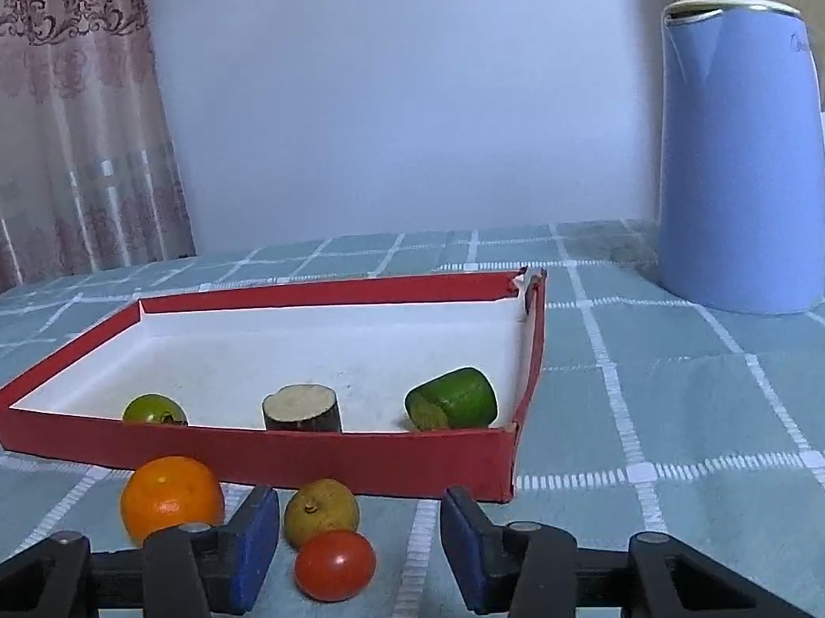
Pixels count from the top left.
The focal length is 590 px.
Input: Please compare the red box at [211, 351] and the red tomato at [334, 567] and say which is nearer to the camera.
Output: the red tomato
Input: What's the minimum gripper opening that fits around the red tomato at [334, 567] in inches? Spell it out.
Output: one inch
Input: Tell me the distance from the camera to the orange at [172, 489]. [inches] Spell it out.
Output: nine inches
